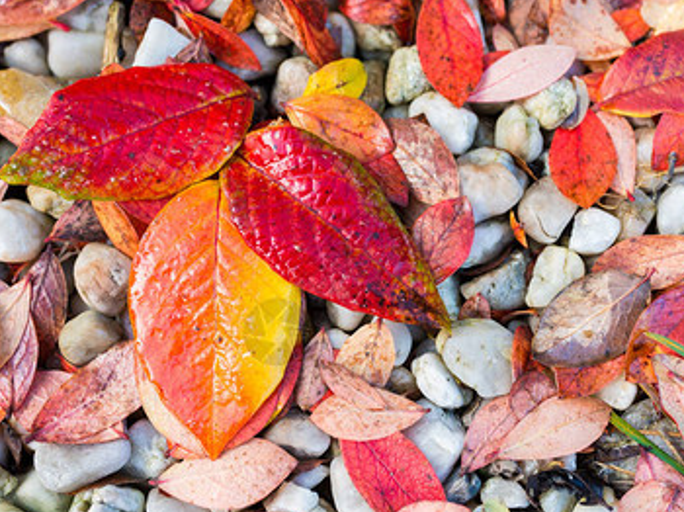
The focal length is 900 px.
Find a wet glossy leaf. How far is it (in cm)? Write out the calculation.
Location: (210, 317)
Endpoints: (188, 190), (231, 436)
Apparent size = √((231 − 188)² + (436 − 190)²) = 250 px
True size ≈ 7.4 cm
Depth = focal length × true size ÷ apparent size = 900 × 7.4 ÷ 250 = 26.6 cm
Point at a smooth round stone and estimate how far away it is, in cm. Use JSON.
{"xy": [4, 235], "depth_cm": 29.7}
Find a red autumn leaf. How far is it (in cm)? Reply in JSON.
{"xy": [135, 133], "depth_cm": 26.5}
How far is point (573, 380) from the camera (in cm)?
27.8
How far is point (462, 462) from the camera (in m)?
0.281
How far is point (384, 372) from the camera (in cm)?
28.4
